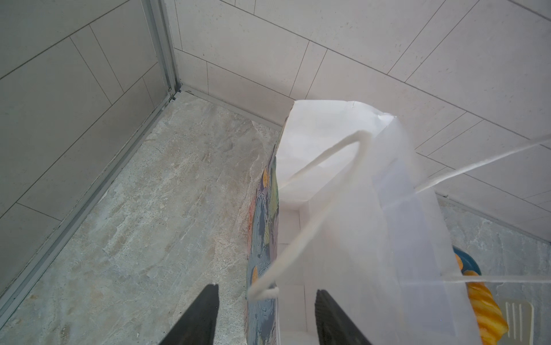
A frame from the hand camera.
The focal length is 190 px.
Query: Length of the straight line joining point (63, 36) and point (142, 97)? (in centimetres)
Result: That's roughly 17.7 cm.
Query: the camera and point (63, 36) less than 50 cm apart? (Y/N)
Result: Y
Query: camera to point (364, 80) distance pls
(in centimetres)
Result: It's 38.4 cm away.
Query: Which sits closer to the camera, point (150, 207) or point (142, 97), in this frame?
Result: Point (150, 207) is nearer.
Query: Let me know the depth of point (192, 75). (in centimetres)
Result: 50.3 cm from the camera.
